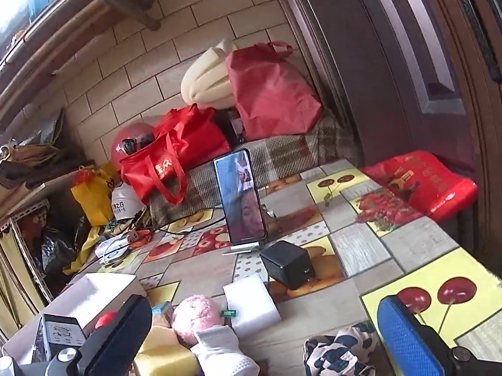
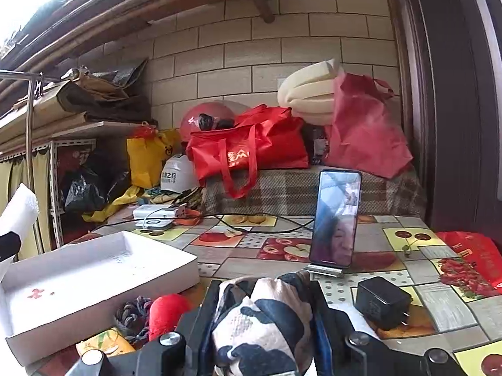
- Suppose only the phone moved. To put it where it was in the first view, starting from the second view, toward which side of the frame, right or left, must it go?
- left
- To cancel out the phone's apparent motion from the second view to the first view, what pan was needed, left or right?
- left
